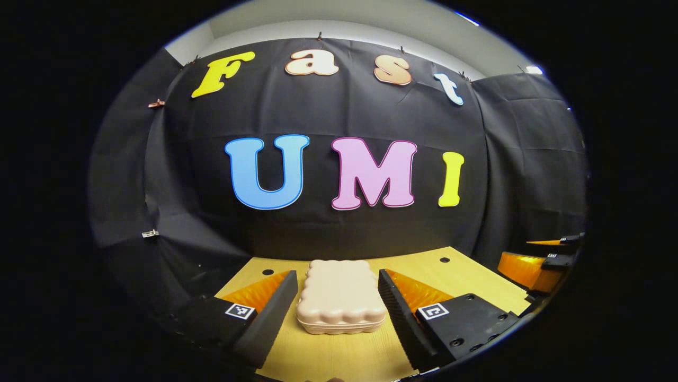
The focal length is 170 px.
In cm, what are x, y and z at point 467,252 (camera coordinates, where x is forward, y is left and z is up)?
(81.0, -84.6, -43.5)

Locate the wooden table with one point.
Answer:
[328, 355]

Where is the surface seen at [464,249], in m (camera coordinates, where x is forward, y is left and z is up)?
(0.806, -0.808, -0.401)

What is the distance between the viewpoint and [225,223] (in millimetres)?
658

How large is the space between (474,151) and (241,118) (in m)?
1.172

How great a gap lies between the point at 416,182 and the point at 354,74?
0.627 m

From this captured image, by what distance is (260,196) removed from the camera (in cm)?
63.7

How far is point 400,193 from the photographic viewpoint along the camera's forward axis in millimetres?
687

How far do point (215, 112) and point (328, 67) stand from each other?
0.564 meters

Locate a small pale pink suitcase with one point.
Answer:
(339, 296)

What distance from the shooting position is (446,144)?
663mm

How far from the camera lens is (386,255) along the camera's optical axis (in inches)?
30.76

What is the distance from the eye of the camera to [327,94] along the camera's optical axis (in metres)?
0.591

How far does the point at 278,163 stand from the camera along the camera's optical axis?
24.64 inches

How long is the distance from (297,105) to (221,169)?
1.454ft

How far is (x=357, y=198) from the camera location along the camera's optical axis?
680 millimetres
